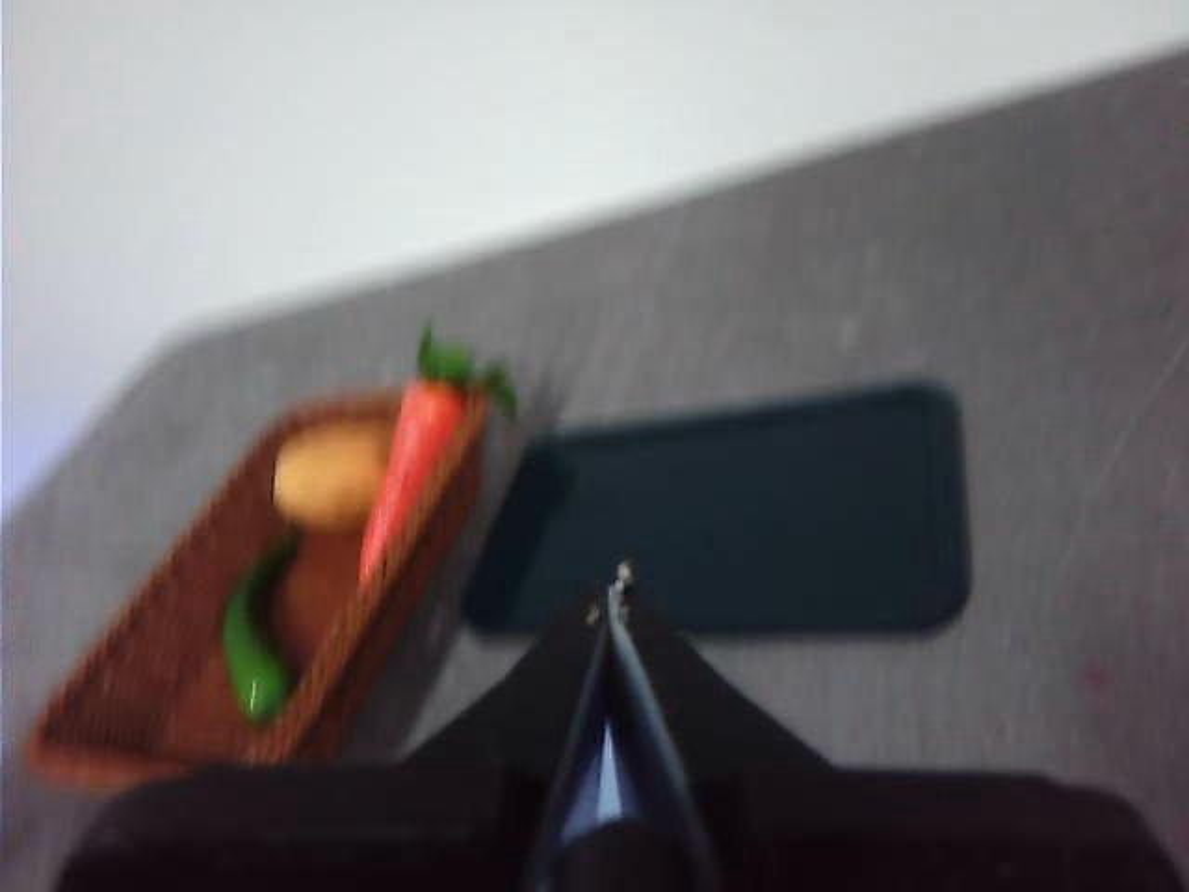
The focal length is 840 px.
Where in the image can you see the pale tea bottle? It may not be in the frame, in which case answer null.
null
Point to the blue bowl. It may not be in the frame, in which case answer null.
null
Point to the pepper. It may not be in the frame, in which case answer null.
<257, 651>
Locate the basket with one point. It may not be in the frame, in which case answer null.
<149, 699>
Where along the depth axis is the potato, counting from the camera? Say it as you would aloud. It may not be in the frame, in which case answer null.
five hundred twenty-two millimetres
